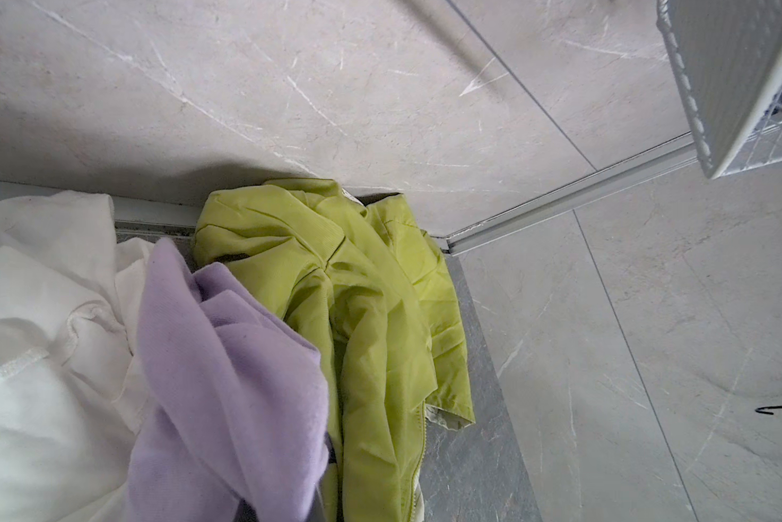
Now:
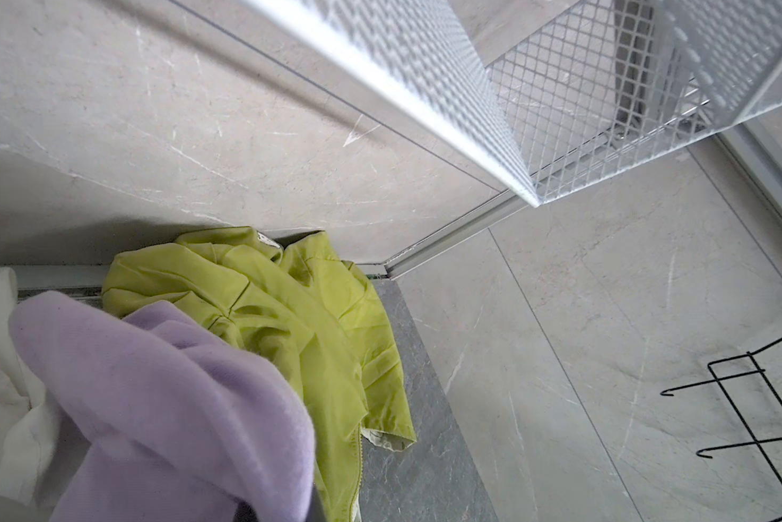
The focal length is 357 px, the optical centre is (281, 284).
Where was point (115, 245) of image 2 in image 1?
[204, 184]
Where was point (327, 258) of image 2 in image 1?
[406, 223]
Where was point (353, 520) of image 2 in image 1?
[415, 491]
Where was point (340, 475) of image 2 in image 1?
[408, 445]
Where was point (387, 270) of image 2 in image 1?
[449, 245]
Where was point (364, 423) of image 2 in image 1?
[427, 397]
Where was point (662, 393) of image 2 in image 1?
[757, 409]
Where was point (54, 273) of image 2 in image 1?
[142, 208]
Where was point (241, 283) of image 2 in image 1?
[338, 235]
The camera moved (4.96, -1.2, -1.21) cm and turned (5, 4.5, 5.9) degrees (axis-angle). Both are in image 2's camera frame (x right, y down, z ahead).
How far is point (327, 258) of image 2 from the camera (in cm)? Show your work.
Match in image 1: (406, 223)
Lens distortion: small
With the camera's turn undone = (406, 223) rotated by (-5, -4.5, -5.9) degrees = (369, 245)
Disparity in x = 369 - 327 = 42 px
Pixels from centre = 369 - 281 = 88 px
Depth = (focal length * move right - pixels from centre * move ahead) / disparity = (357 * 4.96 - 88 * (-1.21)) / 42 = (1770.72 - (-106.48)) / 42 = 1877.2 / 42 = 44.7 cm
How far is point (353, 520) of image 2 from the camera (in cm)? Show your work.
Match in image 1: (415, 491)
Lens distortion: small, but non-square pixels can throw off triangulation
Depth ~ 34.1 cm
